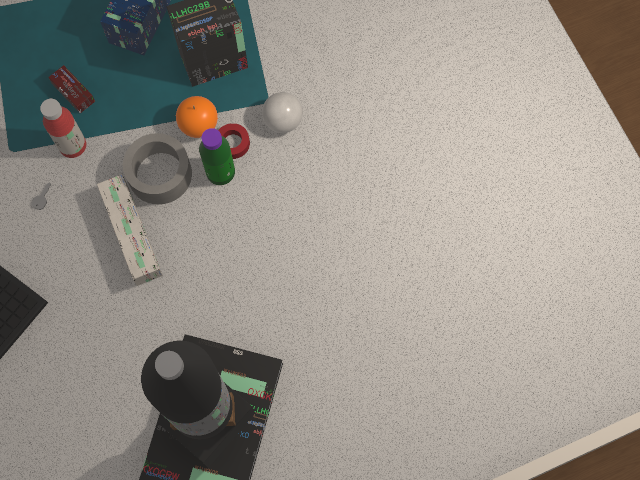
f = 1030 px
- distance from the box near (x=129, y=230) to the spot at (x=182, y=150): 15 centimeters
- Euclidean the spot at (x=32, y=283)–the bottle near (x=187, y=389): 55 centimeters
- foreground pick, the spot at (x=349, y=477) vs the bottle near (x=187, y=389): the bottle near (x=187, y=389)
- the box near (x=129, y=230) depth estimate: 162 centimeters
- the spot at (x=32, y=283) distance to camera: 163 centimeters
